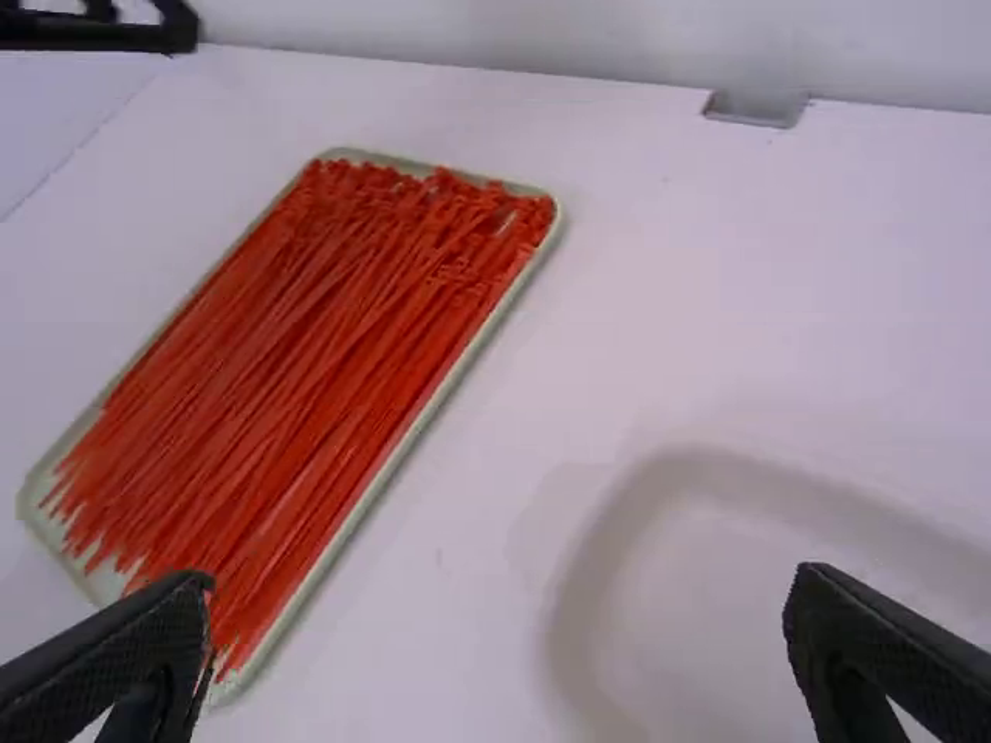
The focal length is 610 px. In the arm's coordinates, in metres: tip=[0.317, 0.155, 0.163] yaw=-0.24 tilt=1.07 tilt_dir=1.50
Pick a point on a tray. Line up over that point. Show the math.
Tray: pixel (104, 584)
Going straight down, the gripper lands at: (650, 712)
Offset right in the picture ≈ -0.322 m
Offset up in the picture ≈ 0.080 m
Picture right, in the arm's axes = (cos(yaw), sin(yaw)) = (cos(-0.24), sin(-0.24)) = (0.971, -0.238)
Picture up, in the arm's axes = (-sin(yaw), cos(yaw)) = (0.238, 0.971)
Move = offset right × picture right + offset up × picture up = -0.322 × (0.971, -0.238) + 0.080 × (0.238, 0.971) = (-0.294, 0.154) m
Goal = tip + move = (0.317, 0.155) + (-0.294, 0.154) = (0.023, 0.309) m
Distance to move = √((-0.294)² + 0.154²) = 0.332 m
Lined up to begin with (within 0.02 m)? 0.332 ≥ 0.02, so no
